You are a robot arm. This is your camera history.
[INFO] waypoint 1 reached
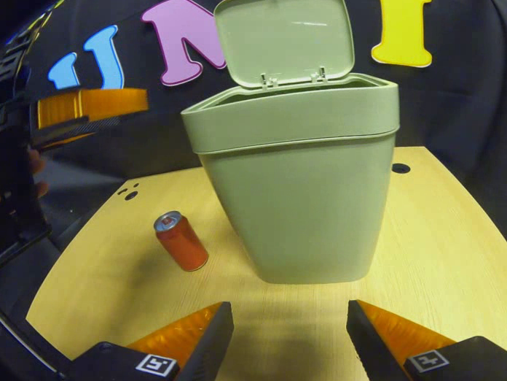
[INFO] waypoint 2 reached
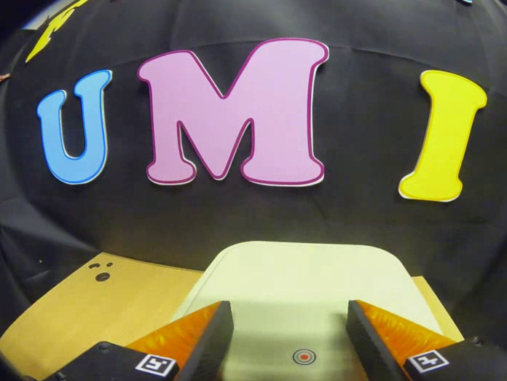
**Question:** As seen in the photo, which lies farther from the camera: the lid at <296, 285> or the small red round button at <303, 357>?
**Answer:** The lid

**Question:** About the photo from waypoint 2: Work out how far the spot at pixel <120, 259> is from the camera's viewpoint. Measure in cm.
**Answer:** Approximately 73.0 centimeters

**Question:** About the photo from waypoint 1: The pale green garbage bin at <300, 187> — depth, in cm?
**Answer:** Approximately 20.8 centimeters

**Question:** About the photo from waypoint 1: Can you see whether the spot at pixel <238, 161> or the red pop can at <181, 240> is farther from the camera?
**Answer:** The red pop can at <181, 240>

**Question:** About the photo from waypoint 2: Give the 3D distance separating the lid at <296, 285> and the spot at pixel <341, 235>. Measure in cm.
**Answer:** Approximately 30.3 centimeters

